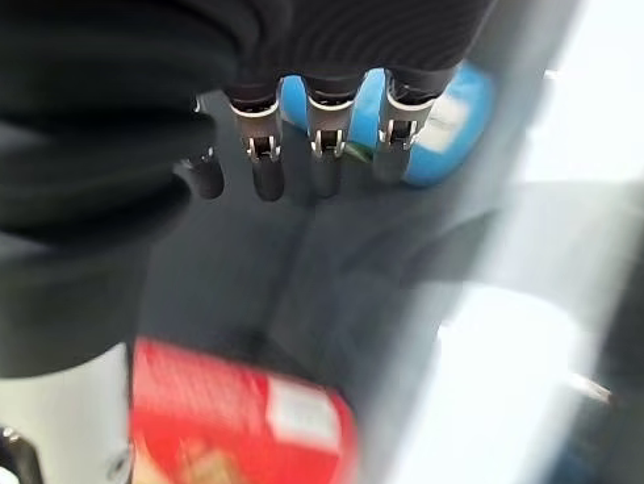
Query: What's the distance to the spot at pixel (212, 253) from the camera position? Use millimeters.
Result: Looks like 354 millimeters.
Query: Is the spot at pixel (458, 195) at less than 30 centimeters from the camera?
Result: yes
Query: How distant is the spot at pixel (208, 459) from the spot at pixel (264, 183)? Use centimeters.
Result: I get 10.6 centimeters.
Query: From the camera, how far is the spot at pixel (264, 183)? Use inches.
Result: Around 6.5 inches.
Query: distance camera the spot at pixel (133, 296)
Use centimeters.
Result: Maybe 6.0 centimeters.
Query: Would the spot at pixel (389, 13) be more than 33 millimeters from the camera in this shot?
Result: yes
